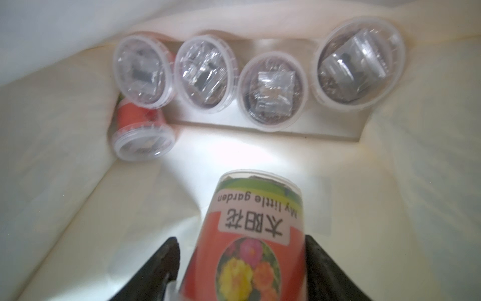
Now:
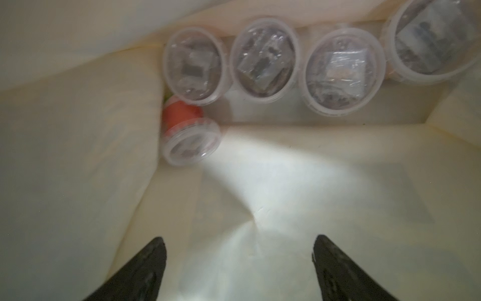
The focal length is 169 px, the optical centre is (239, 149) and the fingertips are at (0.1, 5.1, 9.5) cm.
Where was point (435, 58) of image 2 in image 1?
[352, 89]
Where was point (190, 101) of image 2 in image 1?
[140, 105]
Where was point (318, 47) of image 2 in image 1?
[253, 65]
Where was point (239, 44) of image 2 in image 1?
[182, 56]
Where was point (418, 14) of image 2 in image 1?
[343, 44]
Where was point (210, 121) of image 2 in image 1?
[160, 124]
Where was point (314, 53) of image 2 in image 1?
[249, 70]
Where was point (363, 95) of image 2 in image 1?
[291, 115]
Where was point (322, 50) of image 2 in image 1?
[256, 68]
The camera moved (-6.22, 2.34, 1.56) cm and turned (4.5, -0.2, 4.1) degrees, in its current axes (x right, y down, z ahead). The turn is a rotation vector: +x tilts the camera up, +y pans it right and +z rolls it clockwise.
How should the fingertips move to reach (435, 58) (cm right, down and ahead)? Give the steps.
Same point in image 1: (352, 89)
Lens distortion: small
Corrected for the turn = (352, 89) rotated by (-4.5, 0.2, -4.1) degrees = (346, 96)
Disparity in x = 346 - 435 = -89 px
Pixels from centre = 346 - 239 = 107 px
Depth = (focal length * move right - pixels from centre * move ahead) / disparity = (169 * (-6.22) - 107 * 1.56) / (-89) = (-1051.18 - 166.92) / (-89) = -1218.1 / (-89) = 13.7 cm
Right of the camera: about 16.0 cm
Down from the camera: about -6.9 cm
From the fingertips = (right, down, depth) - fingertips = (16.0, -6.9, 13.7) - (0.1, 5.1, 9.5) = (15.9, -12.0, 4.2) cm
Would closing now pinch that exact spot? no
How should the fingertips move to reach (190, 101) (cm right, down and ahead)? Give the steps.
Same point in image 1: (140, 105)
Lens distortion: small
Corrected for the turn = (140, 105) rotated by (-4.5, 0.2, -4.1) degrees = (140, 126)
Disparity in x = 140 - 190 = -50 px
Pixels from centre = 140 - 239 = -99 px
Depth = (focal length * move right - pixels from centre * move ahead) / disparity = (169 * (-6.22) - (-99) * 1.56) / (-50) = (-1051.18 - (-154.44)) / (-50) = -896.74 / (-50) = 17.9 cm
Right of the camera: about -5.2 cm
Down from the camera: about -4.7 cm
From the fingertips = (right, down, depth) - fingertips = (-5.2, -4.7, 17.9) - (0.1, 5.1, 9.5) = (-5.3, -9.8, 8.4) cm
Would closing now pinch that exact spot? no
